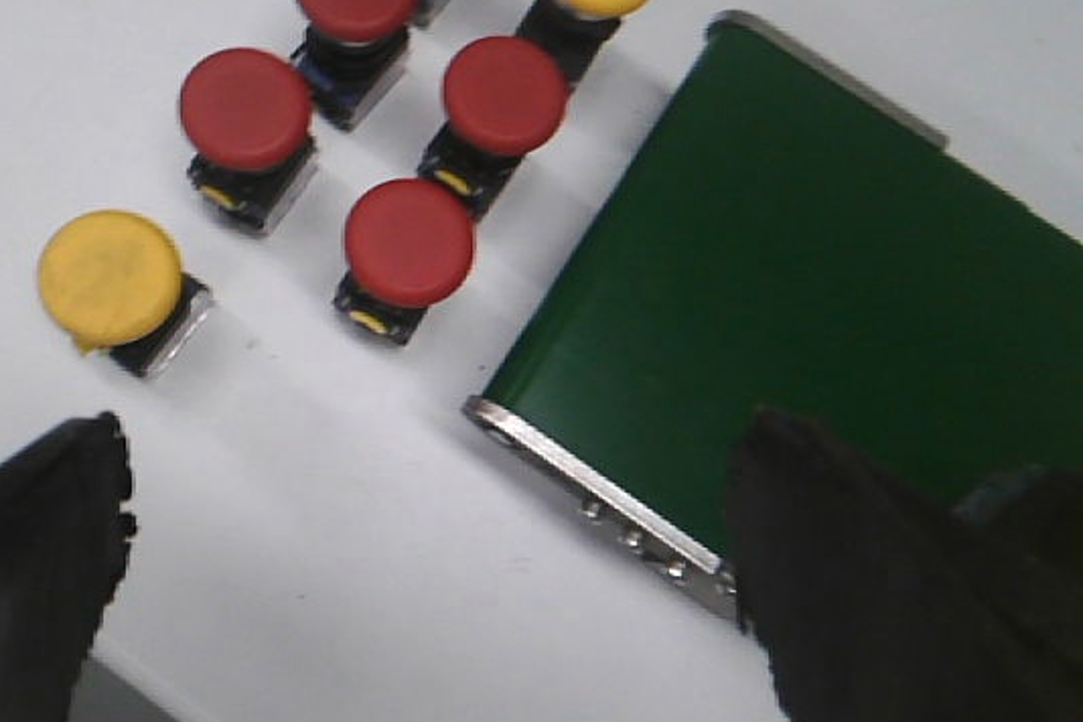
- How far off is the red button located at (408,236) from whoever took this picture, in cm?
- 28.5cm
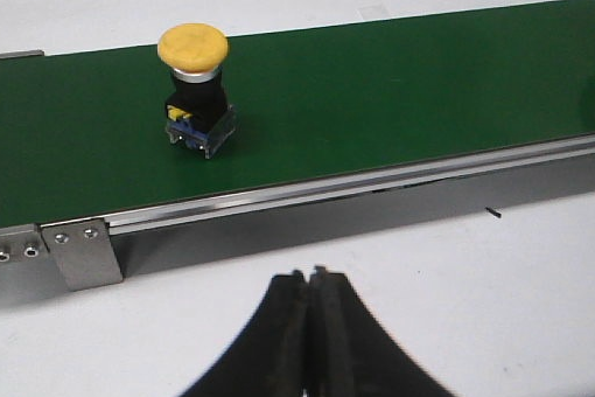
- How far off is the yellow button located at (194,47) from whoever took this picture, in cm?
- 31.1cm
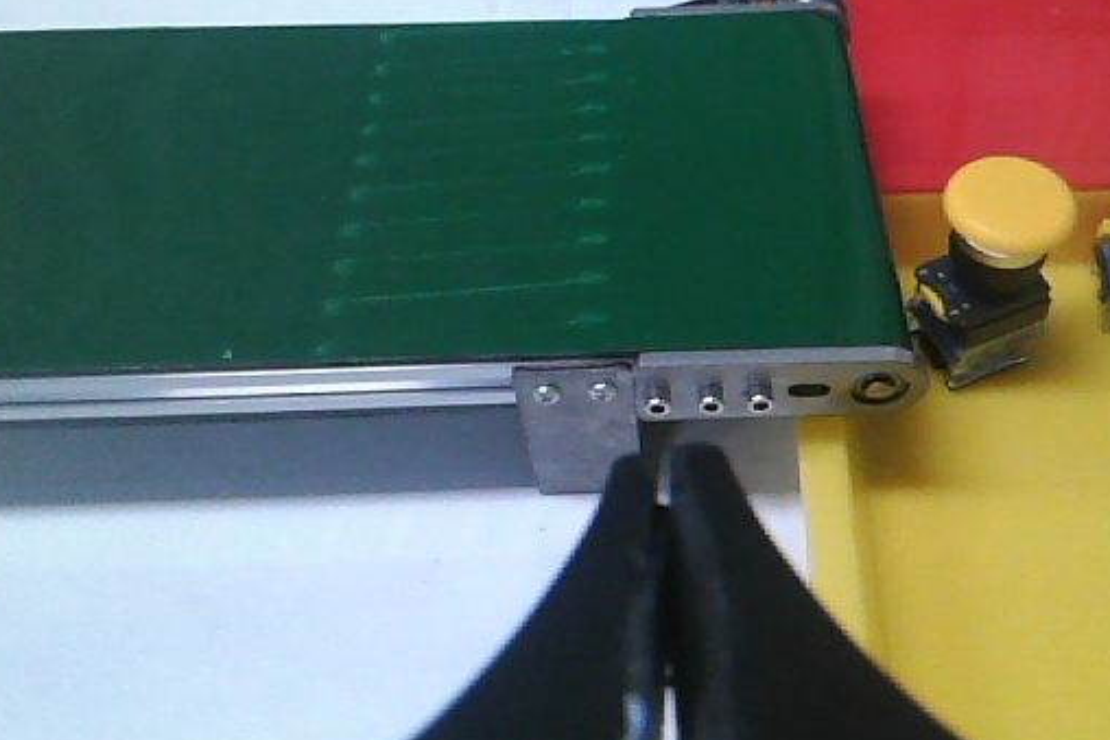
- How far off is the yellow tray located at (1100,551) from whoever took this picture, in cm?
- 32.5cm
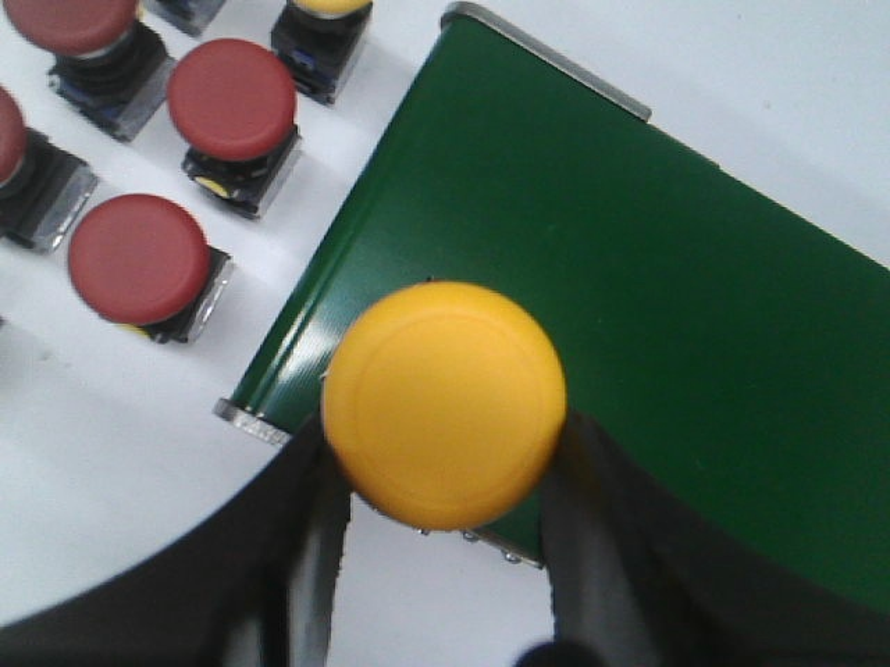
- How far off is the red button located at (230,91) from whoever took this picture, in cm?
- 21.0cm
